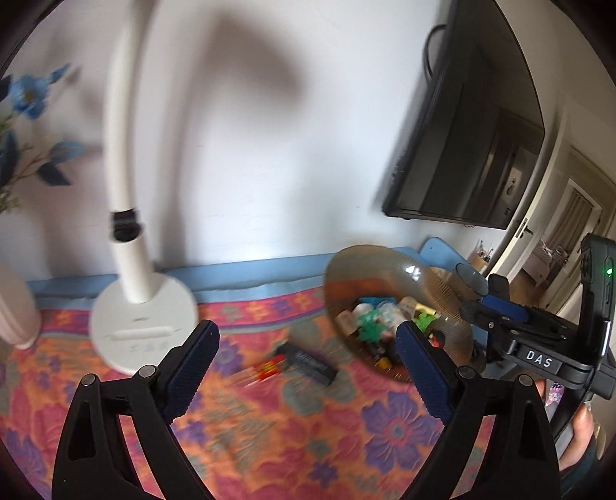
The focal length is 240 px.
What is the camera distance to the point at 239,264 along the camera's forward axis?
0.404 meters

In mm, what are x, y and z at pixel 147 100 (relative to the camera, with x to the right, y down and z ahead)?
(-184, -184, 184)

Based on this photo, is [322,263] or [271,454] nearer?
[271,454]

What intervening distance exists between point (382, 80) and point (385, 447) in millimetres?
518

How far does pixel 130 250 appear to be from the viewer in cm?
20.6

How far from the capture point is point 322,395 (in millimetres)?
249

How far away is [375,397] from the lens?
0.258m

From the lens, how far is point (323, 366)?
0.271 m

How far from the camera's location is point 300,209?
398 millimetres

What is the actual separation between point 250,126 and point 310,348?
0.306 metres

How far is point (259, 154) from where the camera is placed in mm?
303

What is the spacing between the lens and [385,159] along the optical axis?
1.307ft

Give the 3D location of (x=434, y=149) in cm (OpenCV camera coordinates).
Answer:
(19.8, -16.5, 29.7)

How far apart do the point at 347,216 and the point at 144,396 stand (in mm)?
448

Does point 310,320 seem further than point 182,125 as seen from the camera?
Yes

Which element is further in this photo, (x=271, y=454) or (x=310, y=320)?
(x=310, y=320)

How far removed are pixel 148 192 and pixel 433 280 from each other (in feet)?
1.625

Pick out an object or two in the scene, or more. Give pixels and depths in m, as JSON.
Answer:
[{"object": "floral cloth", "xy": [385, 431], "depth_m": 0.220}]
